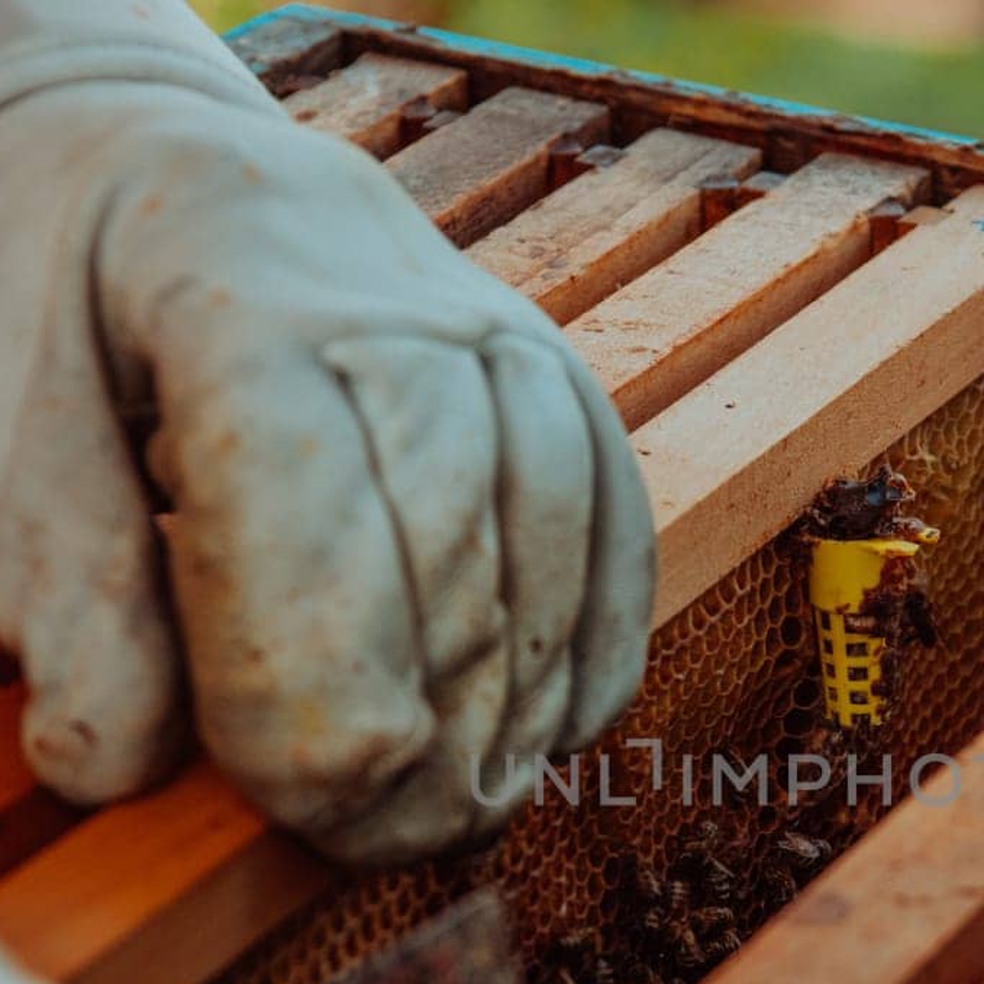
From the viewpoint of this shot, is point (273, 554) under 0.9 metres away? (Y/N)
Y
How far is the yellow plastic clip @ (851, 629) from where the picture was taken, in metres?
0.830 metres
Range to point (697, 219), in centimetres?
90.5 centimetres
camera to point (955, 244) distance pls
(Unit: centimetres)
87.3 centimetres
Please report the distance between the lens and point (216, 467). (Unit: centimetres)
63.5 centimetres
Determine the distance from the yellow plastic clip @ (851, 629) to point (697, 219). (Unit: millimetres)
137 millimetres
